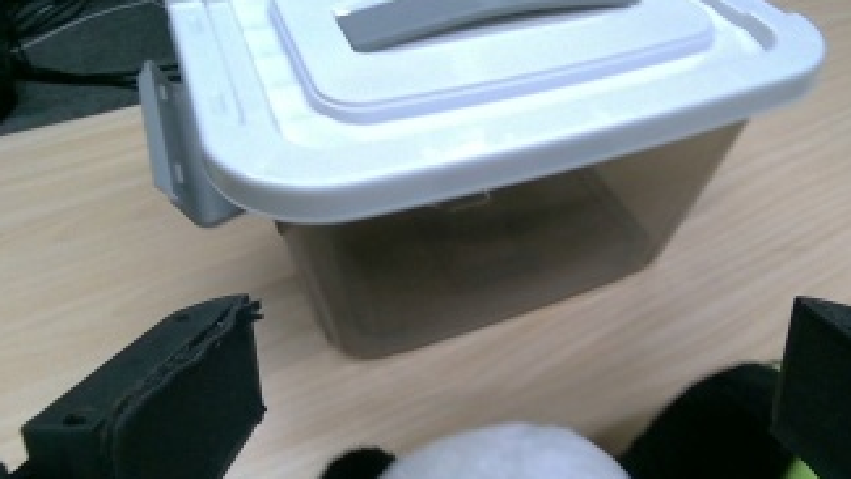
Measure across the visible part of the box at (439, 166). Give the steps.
Real span ≈ 23.2 cm
Edge pixels: (155, 166), (716, 166)
Span in pixels = 716 − 155 = 561 px
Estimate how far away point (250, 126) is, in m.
0.17
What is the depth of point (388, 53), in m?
0.21
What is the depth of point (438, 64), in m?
0.20
